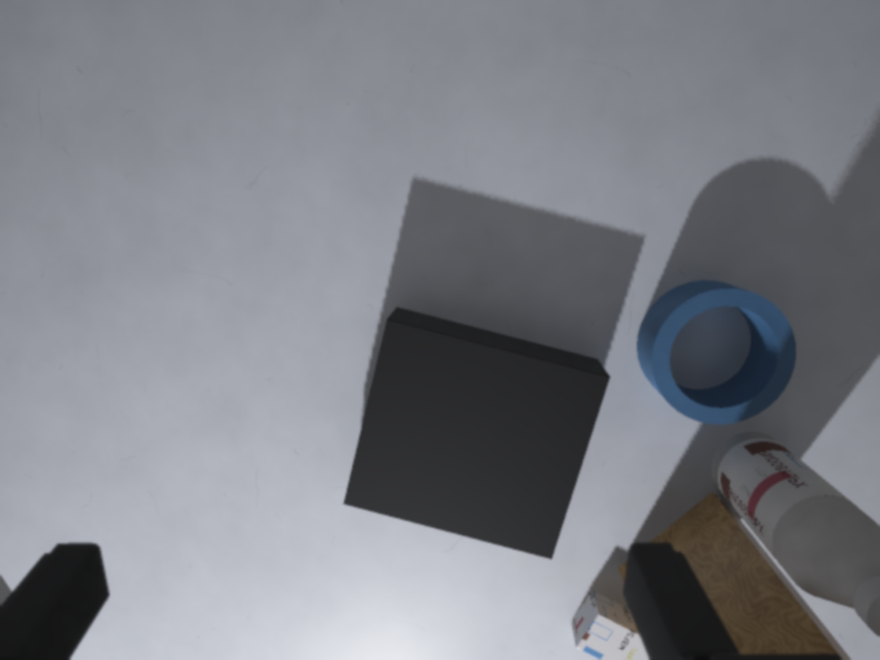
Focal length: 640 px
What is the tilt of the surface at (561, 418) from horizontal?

Approx. 0°.

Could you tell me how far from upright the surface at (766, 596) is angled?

Approx. 0°.

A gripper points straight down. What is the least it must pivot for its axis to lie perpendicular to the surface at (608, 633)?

Approx. 0°.

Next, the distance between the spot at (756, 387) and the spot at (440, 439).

Approx. 23.8 cm.

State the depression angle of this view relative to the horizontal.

Approx. 78°.

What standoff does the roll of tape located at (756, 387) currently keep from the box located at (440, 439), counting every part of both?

Approx. 3.1 cm.

